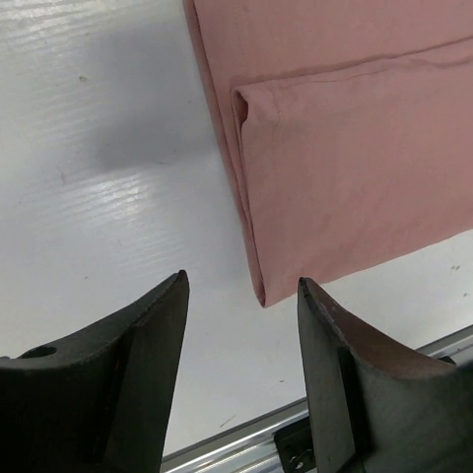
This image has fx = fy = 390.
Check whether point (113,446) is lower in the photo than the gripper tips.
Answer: yes
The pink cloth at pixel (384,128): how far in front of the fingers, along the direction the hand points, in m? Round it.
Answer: ~0.14 metres
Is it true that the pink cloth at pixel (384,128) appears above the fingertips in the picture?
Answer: yes
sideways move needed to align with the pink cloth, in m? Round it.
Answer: right by 0.09 metres
